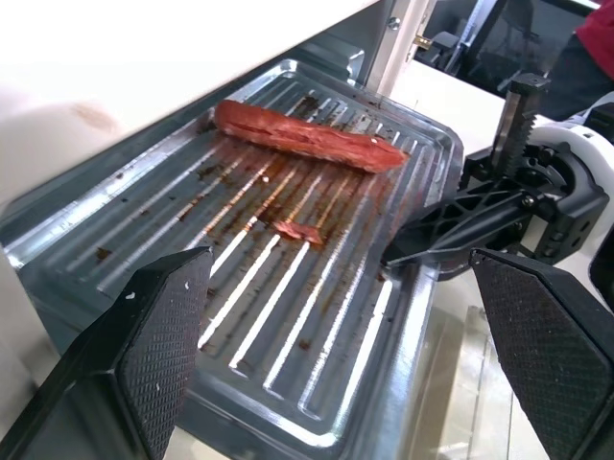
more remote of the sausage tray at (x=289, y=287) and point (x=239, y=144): point (x=239, y=144)
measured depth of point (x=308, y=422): 13 centimetres
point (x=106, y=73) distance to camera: 7 centimetres
